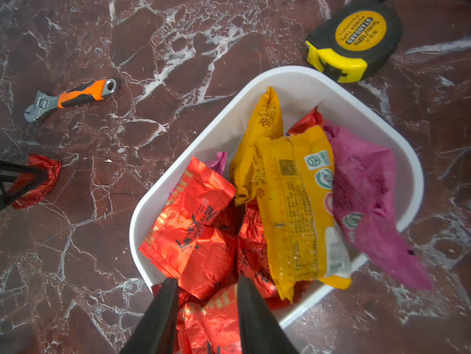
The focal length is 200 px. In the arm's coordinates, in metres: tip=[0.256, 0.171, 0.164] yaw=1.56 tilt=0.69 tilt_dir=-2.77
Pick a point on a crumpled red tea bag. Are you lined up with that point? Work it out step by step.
Crumpled red tea bag: at (213, 312)
Where the gripper would land if lowered straight down: (235, 252)
Gap right in the image ≈ -0.013 m
Gap up in the image ≈ -0.037 m
Image right, in the arm's axes = (cos(yaw), sin(yaw)) = (cos(1.56), sin(1.56)) = (0.011, 1.000)
Image up, in the arm's axes = (-sin(yaw), cos(yaw)) = (-1.000, 0.011)
Move = gap right * image right + gap up * image up = -0.013 * (0.011, 1.000) + (-0.037) * (-1.000, 0.011) = (0.037, -0.013) m
New position = tip + move = (0.256, 0.171) + (0.037, -0.013) = (0.293, 0.158) m
Distance to move = sqrt(0.037^2 + (-0.013)^2) = 0.039 m
Lined up (within 0.02 m)? 0.039 >= 0.02, so no
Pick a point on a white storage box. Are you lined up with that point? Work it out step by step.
White storage box: at (295, 73)
Where the gripper would land if lowered straight down: (235, 252)
Gap right in the image ≈ 0.057 m
Gap up in the image ≈ 0.148 m
Image right, in the arm's axes = (cos(yaw), sin(yaw)) = (cos(1.56), sin(1.56)) = (0.011, 1.000)
Image up, in the arm's axes = (-sin(yaw), cos(yaw)) = (-1.000, 0.011)
Move = gap right * image right + gap up * image up = 0.057 * (0.011, 1.000) + 0.148 * (-1.000, 0.011) = (-0.147, 0.059) m
New position = tip + move = (0.256, 0.171) + (-0.147, 0.059) = (0.109, 0.230) m
Distance to move = sqrt((-0.147)^2 + 0.059^2) = 0.158 m
Lined up (within 0.02 m)? 0.158 >= 0.02, so no
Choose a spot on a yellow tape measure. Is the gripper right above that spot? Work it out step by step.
Yellow tape measure: at (356, 39)
Where the gripper would land if lowered straight down: (235, 252)
Gap right in the image ≈ 0.118 m
Gap up in the image ≈ 0.188 m
Image right, in the arm's axes = (cos(yaw), sin(yaw)) = (cos(1.56), sin(1.56)) = (0.011, 1.000)
Image up, in the arm's axes = (-sin(yaw), cos(yaw)) = (-1.000, 0.011)
Move = gap right * image right + gap up * image up = 0.118 * (0.011, 1.000) + 0.188 * (-1.000, 0.011) = (-0.187, 0.120) m
New position = tip + move = (0.256, 0.171) + (-0.187, 0.120) = (0.069, 0.291) m
Distance to move = sqrt((-0.187)^2 + 0.120^2) = 0.222 m
Lined up (within 0.02 m)? 0.222 >= 0.02, so no
